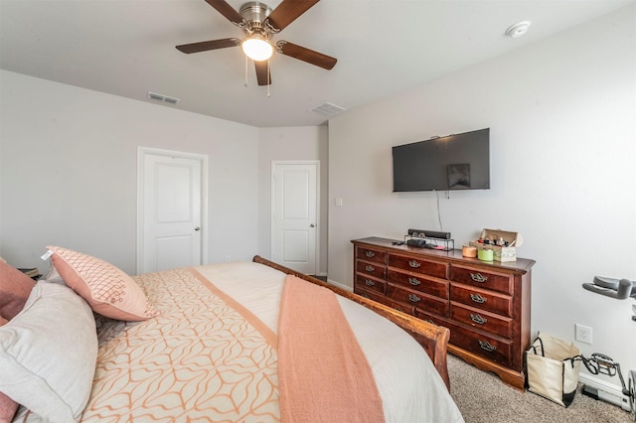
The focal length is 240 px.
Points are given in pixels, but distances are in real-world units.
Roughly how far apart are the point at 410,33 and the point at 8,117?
388cm

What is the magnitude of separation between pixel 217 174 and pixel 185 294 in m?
2.69

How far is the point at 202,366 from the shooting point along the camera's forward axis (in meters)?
0.85

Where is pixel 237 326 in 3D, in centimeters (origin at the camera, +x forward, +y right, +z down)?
(112, -37, 53)

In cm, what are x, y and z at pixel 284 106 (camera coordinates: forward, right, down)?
(329, -45, -142)

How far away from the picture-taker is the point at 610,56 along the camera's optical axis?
1.64m

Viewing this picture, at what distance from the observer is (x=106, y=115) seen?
9.64ft

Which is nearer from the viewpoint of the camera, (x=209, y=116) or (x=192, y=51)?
(x=192, y=51)

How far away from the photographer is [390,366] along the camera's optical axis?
0.88 meters

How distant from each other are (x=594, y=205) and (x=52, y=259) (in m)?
3.25

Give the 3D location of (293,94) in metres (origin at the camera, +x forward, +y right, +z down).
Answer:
(2.92, -0.29, -1.41)

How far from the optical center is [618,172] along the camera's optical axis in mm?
1623

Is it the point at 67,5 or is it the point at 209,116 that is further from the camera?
the point at 209,116

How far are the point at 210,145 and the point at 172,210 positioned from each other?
3.67ft

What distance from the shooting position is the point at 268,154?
13.9 ft

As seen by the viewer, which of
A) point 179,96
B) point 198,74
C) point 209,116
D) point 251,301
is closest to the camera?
point 251,301

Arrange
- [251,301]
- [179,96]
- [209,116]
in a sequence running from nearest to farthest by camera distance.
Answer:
[251,301] → [179,96] → [209,116]

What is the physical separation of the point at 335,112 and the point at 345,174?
0.89 m

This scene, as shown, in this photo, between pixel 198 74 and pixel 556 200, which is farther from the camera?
pixel 198 74

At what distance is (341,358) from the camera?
0.88 meters

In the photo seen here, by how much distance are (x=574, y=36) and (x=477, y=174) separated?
1.13 metres

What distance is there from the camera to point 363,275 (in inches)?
105

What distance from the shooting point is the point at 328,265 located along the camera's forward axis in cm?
372
